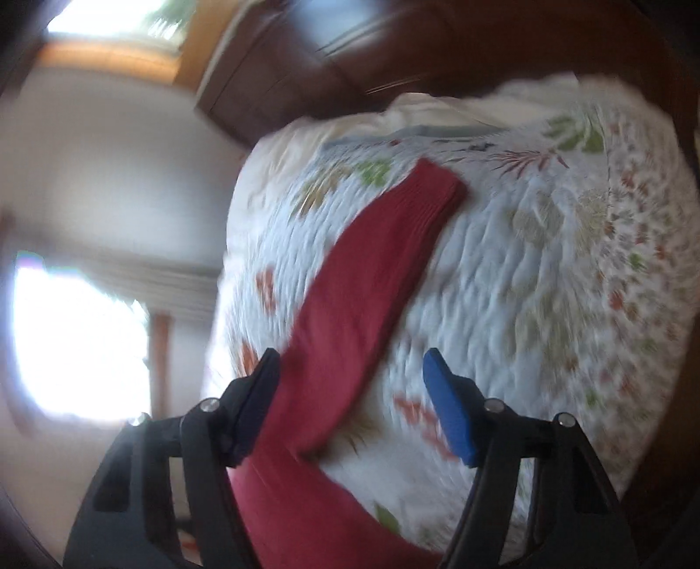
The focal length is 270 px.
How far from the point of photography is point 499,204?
0.179 m

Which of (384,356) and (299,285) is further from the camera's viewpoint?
(299,285)

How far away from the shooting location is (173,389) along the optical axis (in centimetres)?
178.8

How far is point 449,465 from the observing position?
0.195m

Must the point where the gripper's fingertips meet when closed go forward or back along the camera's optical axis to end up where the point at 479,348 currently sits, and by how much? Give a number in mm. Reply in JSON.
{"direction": "forward", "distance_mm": 46}

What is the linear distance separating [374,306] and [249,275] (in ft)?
0.985

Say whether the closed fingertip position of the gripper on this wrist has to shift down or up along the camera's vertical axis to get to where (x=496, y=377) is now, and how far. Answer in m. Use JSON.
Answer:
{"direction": "down", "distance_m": 0.027}

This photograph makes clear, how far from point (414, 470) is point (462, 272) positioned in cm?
23.5

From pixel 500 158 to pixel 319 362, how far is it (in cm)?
30.6

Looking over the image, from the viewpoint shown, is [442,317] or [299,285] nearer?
[442,317]

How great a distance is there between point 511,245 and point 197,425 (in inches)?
8.01

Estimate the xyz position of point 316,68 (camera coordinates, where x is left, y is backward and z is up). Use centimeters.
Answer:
(9.4, -52.7, 57.6)

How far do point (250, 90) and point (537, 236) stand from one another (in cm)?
99.8

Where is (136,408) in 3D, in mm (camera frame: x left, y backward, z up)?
(1976, -1680, -1104)

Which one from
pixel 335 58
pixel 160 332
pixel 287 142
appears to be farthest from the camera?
pixel 160 332

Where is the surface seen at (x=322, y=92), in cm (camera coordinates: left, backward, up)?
(8.4, -62.6, 56.6)

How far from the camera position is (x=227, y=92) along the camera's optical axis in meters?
0.761

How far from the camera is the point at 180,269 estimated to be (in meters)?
1.551

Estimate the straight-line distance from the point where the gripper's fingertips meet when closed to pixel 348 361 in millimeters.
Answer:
155

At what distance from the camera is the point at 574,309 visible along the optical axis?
12.9cm

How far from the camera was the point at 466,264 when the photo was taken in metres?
0.190

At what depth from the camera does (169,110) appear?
1080mm

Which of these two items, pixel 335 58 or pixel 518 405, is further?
pixel 335 58

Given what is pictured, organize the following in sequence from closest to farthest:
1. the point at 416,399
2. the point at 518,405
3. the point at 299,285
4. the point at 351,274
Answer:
the point at 518,405 < the point at 416,399 < the point at 351,274 < the point at 299,285

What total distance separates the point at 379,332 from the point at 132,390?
8.411 feet

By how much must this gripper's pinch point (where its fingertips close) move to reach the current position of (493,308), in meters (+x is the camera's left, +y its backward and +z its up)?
(-0.099, -0.041, 0.022)

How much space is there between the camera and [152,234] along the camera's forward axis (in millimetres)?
1418
